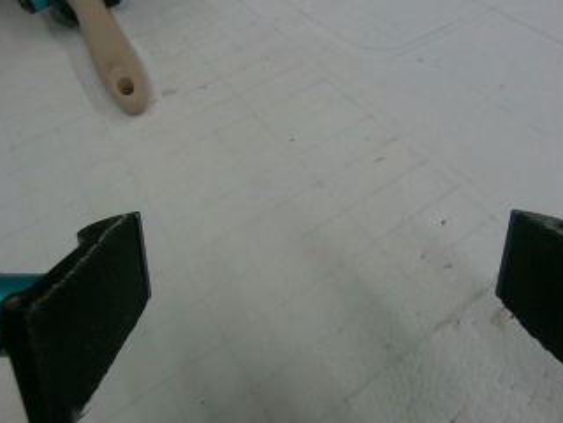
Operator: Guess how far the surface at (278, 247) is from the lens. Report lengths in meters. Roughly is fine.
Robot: 0.16 m
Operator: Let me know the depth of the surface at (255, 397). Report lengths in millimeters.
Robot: 127 mm
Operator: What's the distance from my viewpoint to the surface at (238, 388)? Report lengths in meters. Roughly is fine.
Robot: 0.13 m
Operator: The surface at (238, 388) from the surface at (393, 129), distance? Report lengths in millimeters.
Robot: 139 mm
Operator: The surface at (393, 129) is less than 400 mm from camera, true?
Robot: Yes
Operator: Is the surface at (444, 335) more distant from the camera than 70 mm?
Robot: Yes
